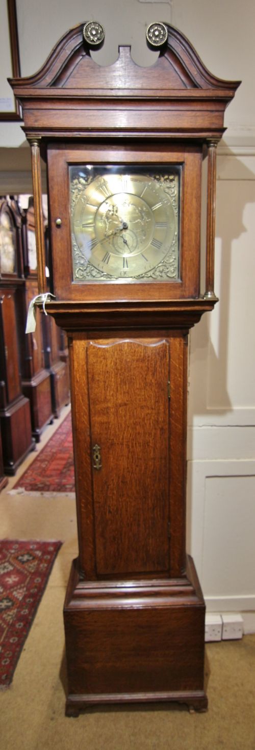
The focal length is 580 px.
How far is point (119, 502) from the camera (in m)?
1.707
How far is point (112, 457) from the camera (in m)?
1.677
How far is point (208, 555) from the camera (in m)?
2.096
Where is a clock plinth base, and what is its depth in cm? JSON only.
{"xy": [134, 641], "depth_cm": 176.7}
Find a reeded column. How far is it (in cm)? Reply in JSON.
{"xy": [210, 220], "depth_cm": 154.8}
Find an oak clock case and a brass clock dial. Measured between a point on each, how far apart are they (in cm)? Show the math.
Oak clock case: pixel (128, 347), depth ≈ 160.9 cm
Brass clock dial: pixel (124, 225), depth ≈ 154.2 cm
Offset across the image ≈ 32.4 cm
Depth offset = 160.9 − 154.2 = 6.7 cm
Distance = √(offset across the image² + depth offset²) = √(32.4² + 6.7²) = 33.1 cm
